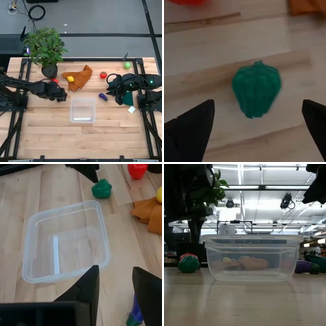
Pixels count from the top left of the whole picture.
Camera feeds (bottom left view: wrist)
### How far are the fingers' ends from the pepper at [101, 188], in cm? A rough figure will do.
35 centimeters.

